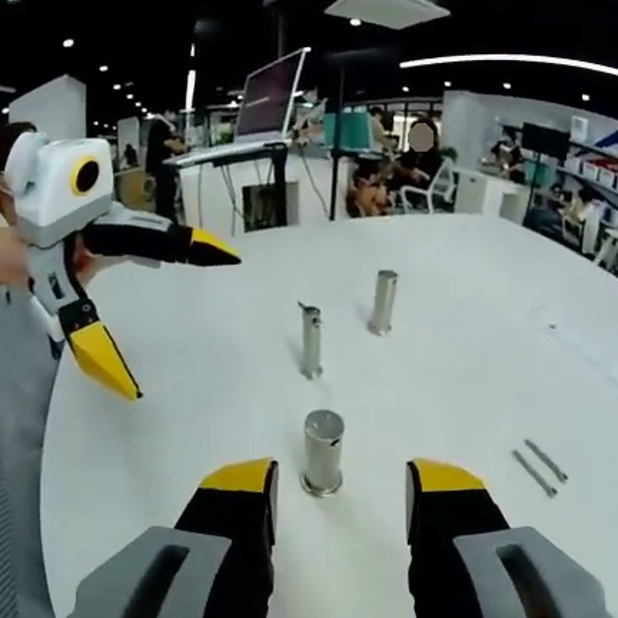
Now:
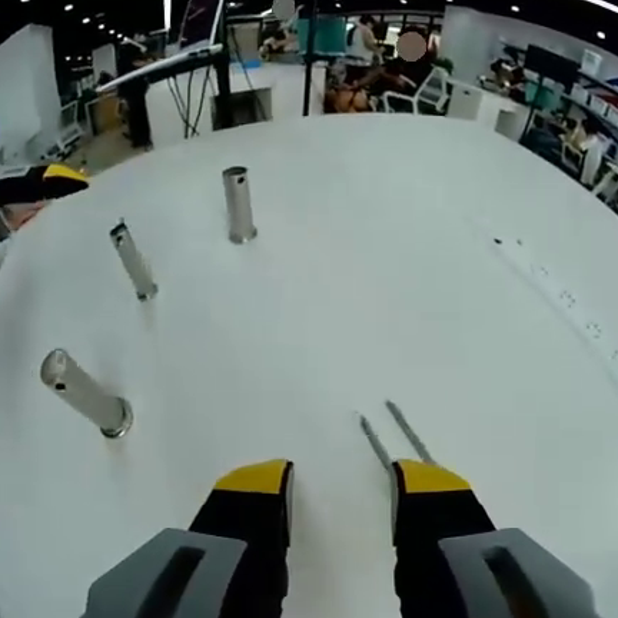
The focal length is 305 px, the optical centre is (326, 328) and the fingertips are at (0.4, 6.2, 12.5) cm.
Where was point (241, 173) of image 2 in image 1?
[394, 277]
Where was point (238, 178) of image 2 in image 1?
[392, 280]
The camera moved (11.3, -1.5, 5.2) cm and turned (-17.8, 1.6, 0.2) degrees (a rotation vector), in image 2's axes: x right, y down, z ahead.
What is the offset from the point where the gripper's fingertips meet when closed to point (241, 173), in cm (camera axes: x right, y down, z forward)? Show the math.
Same point in image 1: (394, 277)
Lens distortion: too large to triangulate
Depth by eye ≈ 19.7 cm
Right of the camera ≈ -6.3 cm
Down from the camera ≈ -11.4 cm
From the fingertips = (right, down, depth) − fingertips = (-6.3, -11.4, 19.7) − (0.4, 6.2, 12.5) = (-6.7, -17.6, 7.2) cm
Would the fingertips close on that exact spot? no
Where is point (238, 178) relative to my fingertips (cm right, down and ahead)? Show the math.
Same point in image 1: (392, 280)
Lens distortion: too large to triangulate
Depth by eye ≈ 19.7 cm
Right of the camera ≈ -6.5 cm
Down from the camera ≈ -11.0 cm
From the fingertips = (right, down, depth) − fingertips = (-6.5, -11.0, 19.7) − (0.4, 6.2, 12.5) = (-6.9, -17.2, 7.2) cm
Would the fingertips close on that exact spot? no
